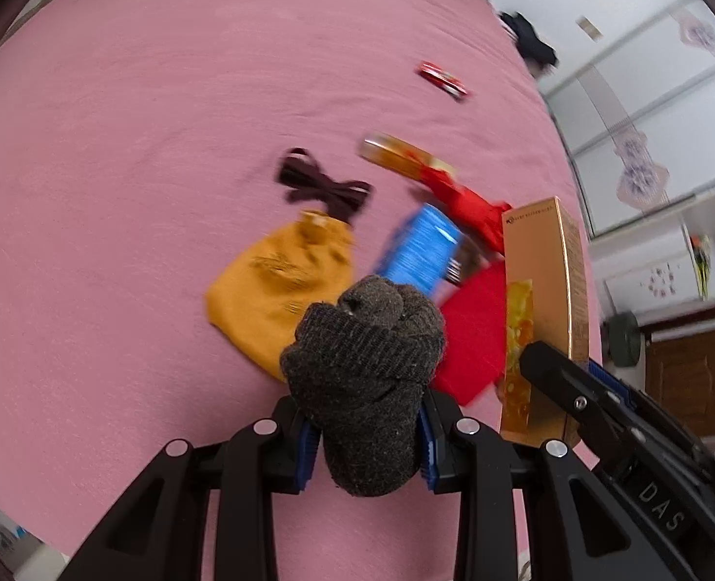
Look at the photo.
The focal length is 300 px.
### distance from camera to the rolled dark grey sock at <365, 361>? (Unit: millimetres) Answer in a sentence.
In this image, the depth of the rolled dark grey sock at <365, 361> is roughly 78 millimeters.

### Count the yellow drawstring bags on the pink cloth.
One bag

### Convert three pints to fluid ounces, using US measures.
48 fluid ounces

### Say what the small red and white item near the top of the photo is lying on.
It is lying on the pink cloth.

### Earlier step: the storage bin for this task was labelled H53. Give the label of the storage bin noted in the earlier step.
The storage bin was labelled H53.

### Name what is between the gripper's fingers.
A rolled dark grey knitted item, which looks like a sock, is between the fingers.

